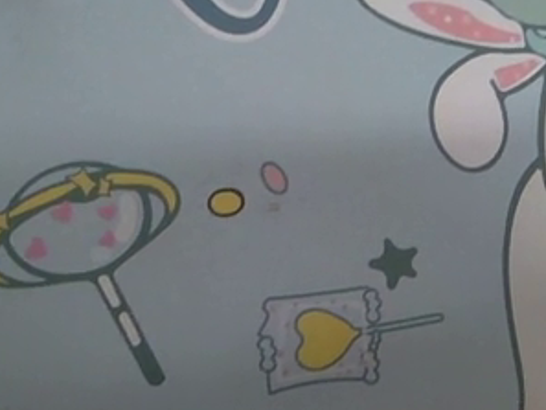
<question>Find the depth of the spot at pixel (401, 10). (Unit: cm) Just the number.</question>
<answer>9.1</answer>
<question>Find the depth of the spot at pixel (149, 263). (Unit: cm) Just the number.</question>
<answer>8.0</answer>
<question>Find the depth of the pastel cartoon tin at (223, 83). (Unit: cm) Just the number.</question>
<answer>8.5</answer>
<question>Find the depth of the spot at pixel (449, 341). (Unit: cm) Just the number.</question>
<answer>8.8</answer>
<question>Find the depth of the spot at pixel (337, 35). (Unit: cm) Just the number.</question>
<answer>8.9</answer>
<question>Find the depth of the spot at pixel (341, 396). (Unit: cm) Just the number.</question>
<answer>8.5</answer>
